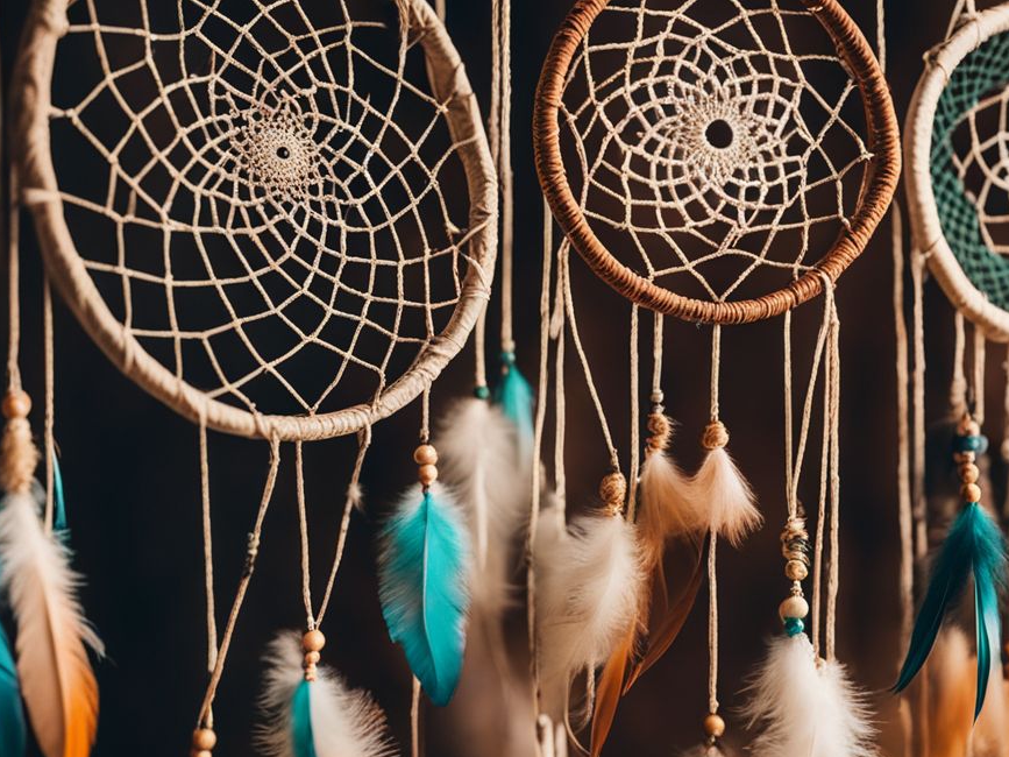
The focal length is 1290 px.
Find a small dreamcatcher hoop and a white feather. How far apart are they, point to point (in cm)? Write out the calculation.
Small dreamcatcher hoop: at (712, 133), depth ~ 55.6 cm
White feather: at (485, 493), depth ~ 56.5 cm
Difference across the image ~ 18.4 cm
Depth difference = 56.5 - 55.6 = 0.9 cm
Total distance = sqrt(difference across the image**2 + depth difference**2) = sqrt(18.4**2 + 0.9**2) = 18.4 cm
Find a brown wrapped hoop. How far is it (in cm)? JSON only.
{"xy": [850, 63], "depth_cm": 54.2}
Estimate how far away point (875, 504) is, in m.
0.645
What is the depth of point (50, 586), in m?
0.469
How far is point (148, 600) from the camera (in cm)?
58.6
